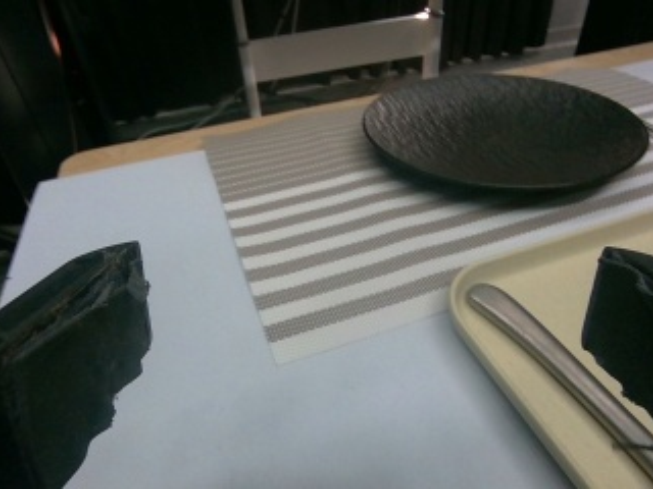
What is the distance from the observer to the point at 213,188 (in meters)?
0.34

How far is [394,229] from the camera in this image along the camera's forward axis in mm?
282

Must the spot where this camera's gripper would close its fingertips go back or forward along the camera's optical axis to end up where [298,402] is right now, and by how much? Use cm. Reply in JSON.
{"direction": "forward", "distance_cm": 7.7}

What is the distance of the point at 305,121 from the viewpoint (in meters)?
0.43

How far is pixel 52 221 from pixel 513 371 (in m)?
0.31

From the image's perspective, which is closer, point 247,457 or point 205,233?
point 247,457

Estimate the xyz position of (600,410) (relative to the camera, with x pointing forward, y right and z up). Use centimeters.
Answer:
(17.3, 10.8, -6.6)

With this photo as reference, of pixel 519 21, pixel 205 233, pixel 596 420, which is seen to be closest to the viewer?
pixel 596 420

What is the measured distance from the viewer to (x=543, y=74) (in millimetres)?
543

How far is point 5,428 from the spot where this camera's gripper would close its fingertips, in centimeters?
7.8

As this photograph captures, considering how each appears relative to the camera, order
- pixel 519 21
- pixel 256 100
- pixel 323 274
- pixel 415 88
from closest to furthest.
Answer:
pixel 323 274 < pixel 415 88 < pixel 256 100 < pixel 519 21

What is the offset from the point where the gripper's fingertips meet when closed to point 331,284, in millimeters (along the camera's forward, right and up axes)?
(133, -6, -14)

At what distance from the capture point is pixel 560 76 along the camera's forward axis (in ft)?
1.61

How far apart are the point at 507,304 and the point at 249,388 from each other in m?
0.13

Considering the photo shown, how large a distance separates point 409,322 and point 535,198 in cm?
14.5

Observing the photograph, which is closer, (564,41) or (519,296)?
(519,296)

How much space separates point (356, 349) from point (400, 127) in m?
0.22

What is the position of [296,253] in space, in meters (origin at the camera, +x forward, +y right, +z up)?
(0.269, -0.018, -0.006)

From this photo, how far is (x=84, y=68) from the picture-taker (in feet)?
4.18

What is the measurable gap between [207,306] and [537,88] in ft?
1.15

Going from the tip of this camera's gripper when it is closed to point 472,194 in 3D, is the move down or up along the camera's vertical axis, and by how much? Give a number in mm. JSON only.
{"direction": "up", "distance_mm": 42}

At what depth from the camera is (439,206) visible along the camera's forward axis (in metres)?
0.30

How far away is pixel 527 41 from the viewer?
2.45m

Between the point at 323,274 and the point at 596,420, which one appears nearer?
the point at 596,420

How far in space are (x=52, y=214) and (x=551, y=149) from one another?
0.37 m

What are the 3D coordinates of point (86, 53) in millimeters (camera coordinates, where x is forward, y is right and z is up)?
(1273, -695, 553)

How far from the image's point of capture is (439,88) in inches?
16.46
